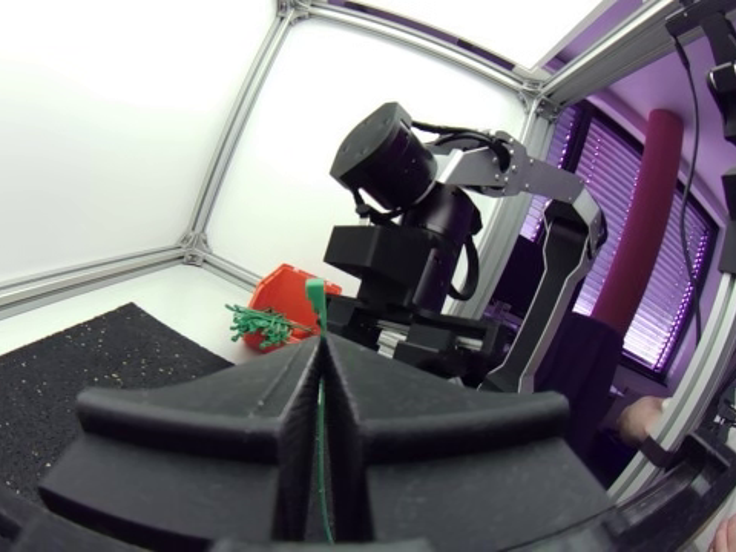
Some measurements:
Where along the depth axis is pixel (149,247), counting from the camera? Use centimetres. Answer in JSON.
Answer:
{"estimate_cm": 69.1}
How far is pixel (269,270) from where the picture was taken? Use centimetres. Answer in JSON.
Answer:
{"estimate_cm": 87.6}
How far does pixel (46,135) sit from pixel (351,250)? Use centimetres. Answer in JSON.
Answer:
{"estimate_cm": 46.0}
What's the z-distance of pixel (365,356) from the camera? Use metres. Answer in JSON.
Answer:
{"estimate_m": 0.083}
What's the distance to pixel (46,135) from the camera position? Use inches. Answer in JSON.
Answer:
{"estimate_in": 11.4}
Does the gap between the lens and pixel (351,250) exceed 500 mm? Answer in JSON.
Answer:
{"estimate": false}
